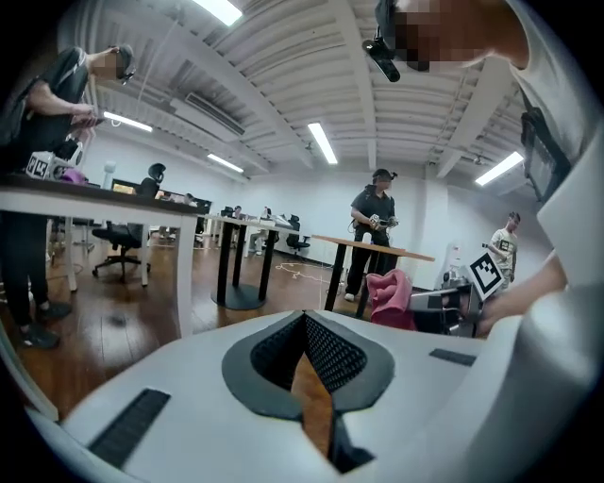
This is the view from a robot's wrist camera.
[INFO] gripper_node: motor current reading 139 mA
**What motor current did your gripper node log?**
The gripper node logged a motor current of 139 mA.

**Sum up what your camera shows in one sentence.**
A wide-angle view over a white gripper with dark textured fingers shows people working at tables in a bright, wood-floored room.

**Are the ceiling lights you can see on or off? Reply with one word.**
On

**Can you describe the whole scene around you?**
I'm in a large room with white walls, a brown floor and a white ceiling with exposed beams and strip lights. Several people stand around at tables, some of them wearing headgear, and there are office chairs further back. Close to me on the right, someone leans in beside a pink cloth and a device with a black-and-white square marker.

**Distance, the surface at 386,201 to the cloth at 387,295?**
1.71 m

